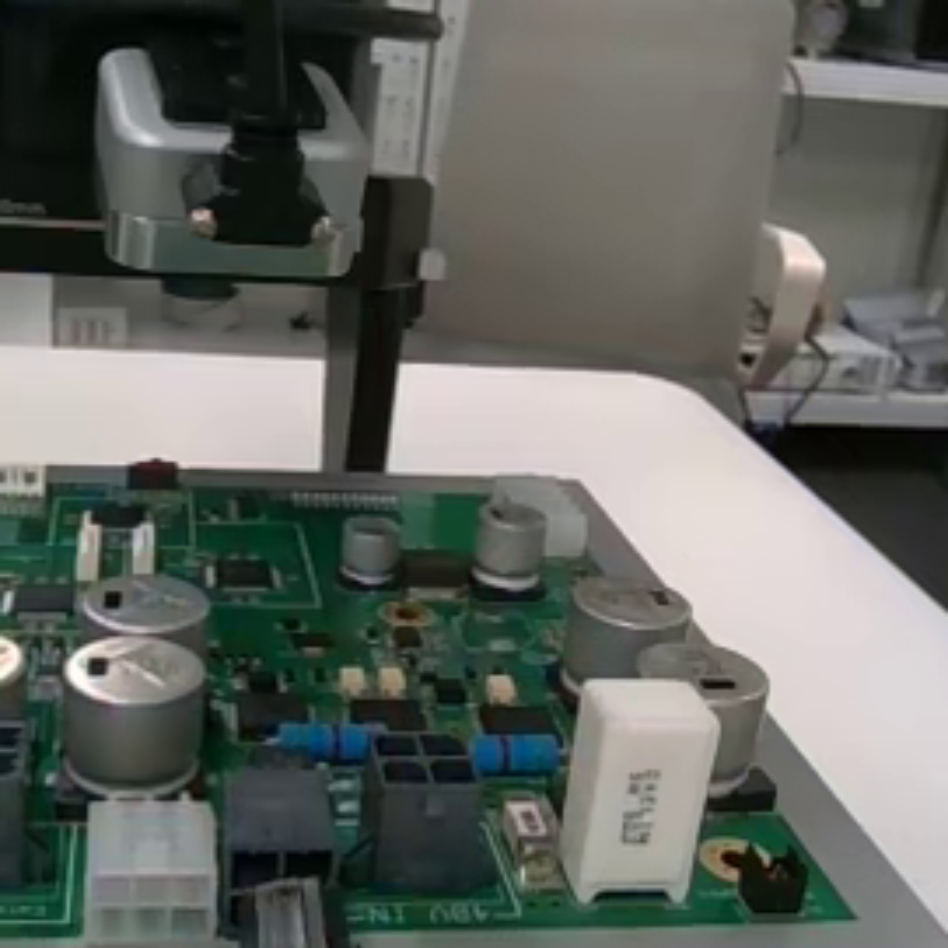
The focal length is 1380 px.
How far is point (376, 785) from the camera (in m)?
0.16
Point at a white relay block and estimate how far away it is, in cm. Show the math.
Pixel: (638, 781)
Opposite edges: (623, 889), (656, 682)
Size in the image = √((656 - 623)² + (889 - 682)²) = 210 px
Actual size ≈ 2.5 cm
Depth = focal length · actual size / size in the image = 1380 · 2.5 / 210 = 16.4 cm
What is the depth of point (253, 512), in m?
0.26
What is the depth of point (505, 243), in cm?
174.2
